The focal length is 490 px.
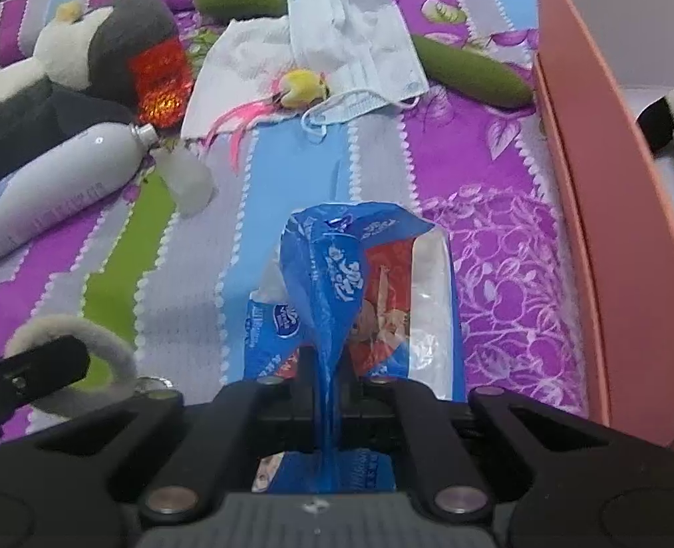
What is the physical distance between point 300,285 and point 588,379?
5.39 inches

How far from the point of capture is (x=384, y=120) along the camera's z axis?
0.35 meters

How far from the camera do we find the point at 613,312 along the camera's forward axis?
173 millimetres

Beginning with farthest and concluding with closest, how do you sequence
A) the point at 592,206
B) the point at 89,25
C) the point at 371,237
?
1. the point at 89,25
2. the point at 592,206
3. the point at 371,237

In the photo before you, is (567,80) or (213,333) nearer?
(567,80)

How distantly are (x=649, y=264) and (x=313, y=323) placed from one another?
0.342ft

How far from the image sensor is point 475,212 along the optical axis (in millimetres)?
263

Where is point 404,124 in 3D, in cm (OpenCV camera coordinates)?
(5.0, -10.9, 34.9)

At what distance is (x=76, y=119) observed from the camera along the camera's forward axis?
1.295ft

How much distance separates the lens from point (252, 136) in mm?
373

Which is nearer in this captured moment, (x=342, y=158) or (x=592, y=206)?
(x=592, y=206)

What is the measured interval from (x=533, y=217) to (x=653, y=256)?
12.7 cm

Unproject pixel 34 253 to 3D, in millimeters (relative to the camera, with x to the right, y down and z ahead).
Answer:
(-250, -13, 355)

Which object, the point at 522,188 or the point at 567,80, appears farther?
the point at 522,188

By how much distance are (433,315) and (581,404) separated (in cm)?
9.5

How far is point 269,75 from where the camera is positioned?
1.316 feet

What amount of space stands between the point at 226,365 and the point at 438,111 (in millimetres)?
235

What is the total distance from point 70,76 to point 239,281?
28.2cm

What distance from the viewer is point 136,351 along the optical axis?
0.905 ft

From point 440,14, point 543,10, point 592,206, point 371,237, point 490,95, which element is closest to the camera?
point 371,237

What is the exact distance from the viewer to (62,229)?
1.216 ft

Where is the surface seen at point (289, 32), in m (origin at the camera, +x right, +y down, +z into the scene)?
(-0.041, -0.211, 0.396)

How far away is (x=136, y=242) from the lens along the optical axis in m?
0.34
